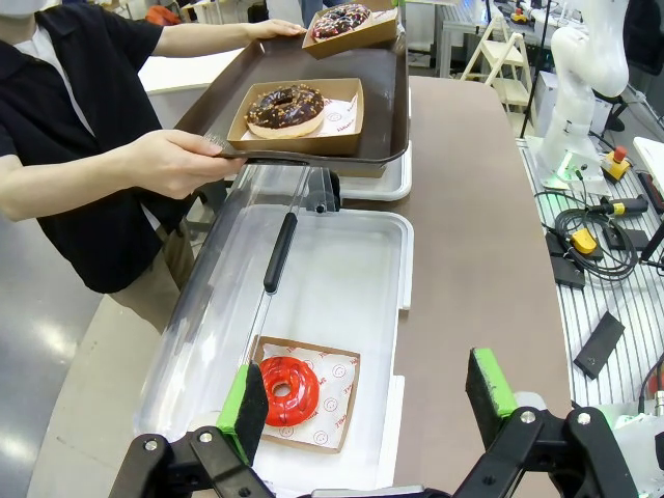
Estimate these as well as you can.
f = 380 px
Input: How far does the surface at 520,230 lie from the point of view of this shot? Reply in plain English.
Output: The surface at 520,230 lies at roughly 61.2 cm from the camera.
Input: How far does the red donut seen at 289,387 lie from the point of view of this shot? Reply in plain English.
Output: The red donut seen at 289,387 lies at roughly 44.3 cm from the camera.
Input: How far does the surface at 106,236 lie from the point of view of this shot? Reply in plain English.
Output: The surface at 106,236 lies at roughly 55.2 cm from the camera.
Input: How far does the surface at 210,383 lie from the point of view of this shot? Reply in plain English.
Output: The surface at 210,383 lies at roughly 47.7 cm from the camera.
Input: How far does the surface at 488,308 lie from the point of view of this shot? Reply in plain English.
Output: The surface at 488,308 lies at roughly 52.4 cm from the camera.
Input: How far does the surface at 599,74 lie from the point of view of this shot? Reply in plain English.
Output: The surface at 599,74 lies at roughly 60.2 cm from the camera.
